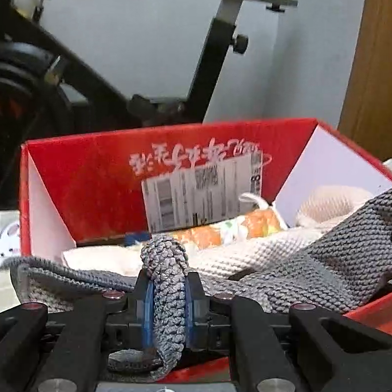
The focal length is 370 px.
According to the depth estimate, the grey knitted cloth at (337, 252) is 21.6 cm from the camera.
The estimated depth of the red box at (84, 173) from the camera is 31.8 cm.
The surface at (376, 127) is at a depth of 72.9 cm.
